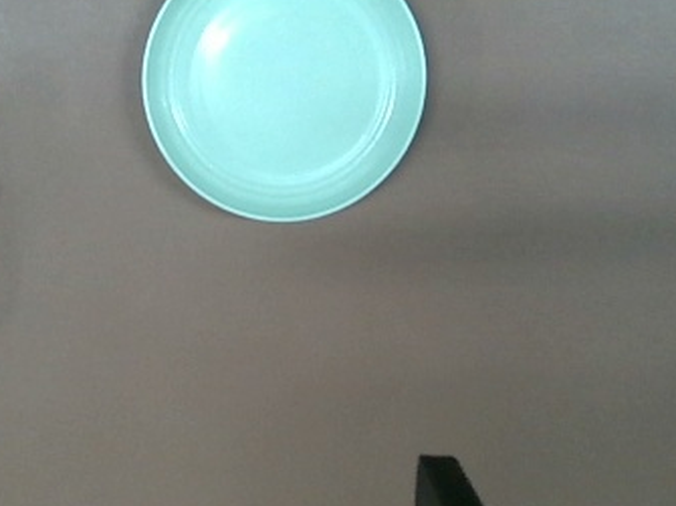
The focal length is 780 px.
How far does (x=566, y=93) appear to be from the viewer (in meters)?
0.588

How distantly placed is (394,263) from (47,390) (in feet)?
0.957

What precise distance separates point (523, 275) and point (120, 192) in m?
0.313

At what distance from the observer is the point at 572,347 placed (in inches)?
25.27

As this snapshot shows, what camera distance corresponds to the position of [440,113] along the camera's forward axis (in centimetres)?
58.2

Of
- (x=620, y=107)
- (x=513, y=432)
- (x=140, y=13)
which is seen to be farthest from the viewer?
(x=513, y=432)

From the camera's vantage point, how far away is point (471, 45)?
0.571 m

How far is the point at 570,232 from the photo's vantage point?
0.616 metres

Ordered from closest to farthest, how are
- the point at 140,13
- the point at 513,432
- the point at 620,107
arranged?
the point at 140,13, the point at 620,107, the point at 513,432

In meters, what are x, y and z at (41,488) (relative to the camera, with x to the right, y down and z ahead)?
(-0.244, 0.195, 0.629)

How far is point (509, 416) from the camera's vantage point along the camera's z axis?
0.652m

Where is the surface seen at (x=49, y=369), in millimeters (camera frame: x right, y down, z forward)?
(-228, 93, 602)

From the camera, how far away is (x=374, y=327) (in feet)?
2.035

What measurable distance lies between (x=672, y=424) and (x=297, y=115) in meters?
0.390

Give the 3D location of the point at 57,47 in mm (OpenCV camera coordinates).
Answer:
(-203, -149, 539)

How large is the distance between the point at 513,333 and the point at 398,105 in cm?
20.3

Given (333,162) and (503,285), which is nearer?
(333,162)

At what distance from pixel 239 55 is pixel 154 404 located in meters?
0.282

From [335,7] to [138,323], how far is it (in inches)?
11.06

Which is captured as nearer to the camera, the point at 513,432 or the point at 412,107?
the point at 412,107

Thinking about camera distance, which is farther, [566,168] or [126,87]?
[566,168]

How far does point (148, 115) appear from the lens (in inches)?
20.95

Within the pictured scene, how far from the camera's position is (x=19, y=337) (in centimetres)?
59.3
